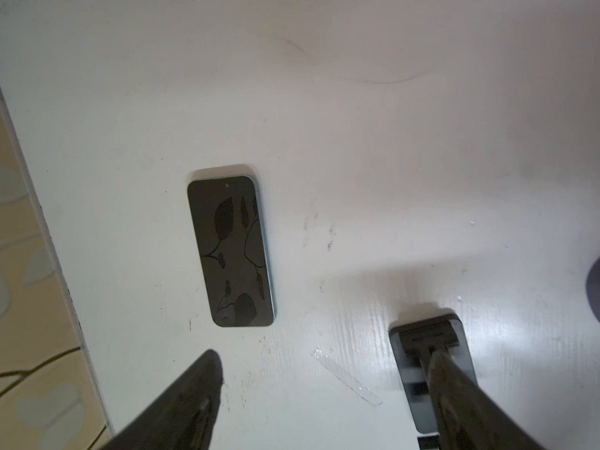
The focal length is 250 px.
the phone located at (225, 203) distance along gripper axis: 16.3 cm.
